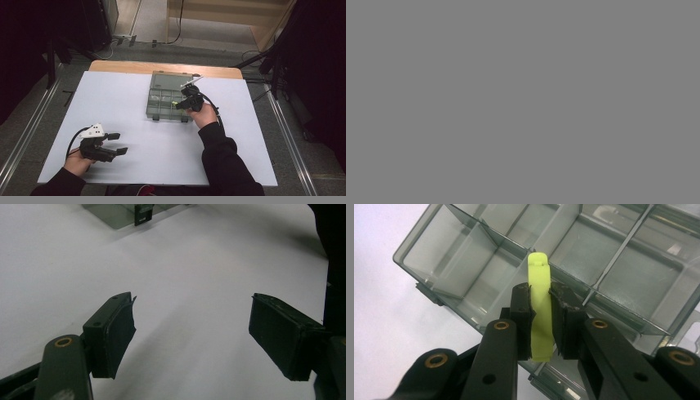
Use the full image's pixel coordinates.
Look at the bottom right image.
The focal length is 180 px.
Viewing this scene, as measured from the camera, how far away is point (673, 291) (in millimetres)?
135

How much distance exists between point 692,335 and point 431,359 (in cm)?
16.6

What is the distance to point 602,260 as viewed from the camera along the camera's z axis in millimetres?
150

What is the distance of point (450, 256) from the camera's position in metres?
0.182

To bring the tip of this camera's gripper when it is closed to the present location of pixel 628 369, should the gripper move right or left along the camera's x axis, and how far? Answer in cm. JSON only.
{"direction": "right", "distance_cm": 2.1}

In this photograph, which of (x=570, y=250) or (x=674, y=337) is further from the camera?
(x=570, y=250)

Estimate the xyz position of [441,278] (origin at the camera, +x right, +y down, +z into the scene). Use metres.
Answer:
(-0.065, -0.018, 0.136)

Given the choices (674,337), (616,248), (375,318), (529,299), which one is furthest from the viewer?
(375,318)

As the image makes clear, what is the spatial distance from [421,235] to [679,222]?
0.707 feet

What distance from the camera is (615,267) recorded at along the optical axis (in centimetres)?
14.7

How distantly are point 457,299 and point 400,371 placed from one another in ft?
0.317

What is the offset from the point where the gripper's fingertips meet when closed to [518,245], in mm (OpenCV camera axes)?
(-15, -46, 12)

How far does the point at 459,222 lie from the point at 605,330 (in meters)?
0.178

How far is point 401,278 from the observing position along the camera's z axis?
192mm

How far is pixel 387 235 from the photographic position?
0.206m

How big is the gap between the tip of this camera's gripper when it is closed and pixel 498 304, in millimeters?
35

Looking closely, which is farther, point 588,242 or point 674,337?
point 588,242

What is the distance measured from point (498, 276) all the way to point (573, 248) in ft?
0.242

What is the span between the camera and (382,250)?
204 mm

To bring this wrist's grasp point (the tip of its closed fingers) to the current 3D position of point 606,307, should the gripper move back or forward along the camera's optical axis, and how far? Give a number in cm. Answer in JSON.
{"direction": "forward", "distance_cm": 2.4}

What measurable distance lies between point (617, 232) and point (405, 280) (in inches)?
8.50

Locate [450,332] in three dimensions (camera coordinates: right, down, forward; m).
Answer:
(-0.073, 0.030, 0.170)

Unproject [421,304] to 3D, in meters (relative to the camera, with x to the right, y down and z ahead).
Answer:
(-0.108, 0.002, 0.182)

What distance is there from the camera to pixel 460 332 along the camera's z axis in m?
0.168

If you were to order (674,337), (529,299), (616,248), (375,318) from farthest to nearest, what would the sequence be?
(375,318) > (616,248) > (674,337) > (529,299)

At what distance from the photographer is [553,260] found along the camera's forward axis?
0.523 feet
